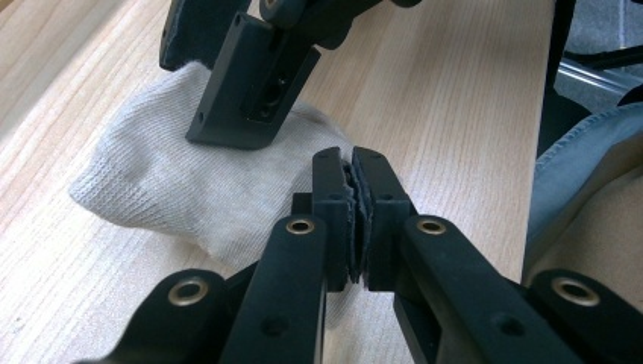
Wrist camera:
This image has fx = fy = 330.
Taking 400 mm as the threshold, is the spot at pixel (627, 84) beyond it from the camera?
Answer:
yes
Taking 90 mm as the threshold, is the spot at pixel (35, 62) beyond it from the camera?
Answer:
yes
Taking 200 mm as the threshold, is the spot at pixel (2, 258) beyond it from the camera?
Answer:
no
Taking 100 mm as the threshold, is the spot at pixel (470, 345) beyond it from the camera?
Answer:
no
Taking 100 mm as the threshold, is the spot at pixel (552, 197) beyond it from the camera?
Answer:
yes
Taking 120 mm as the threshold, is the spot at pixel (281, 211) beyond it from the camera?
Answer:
no
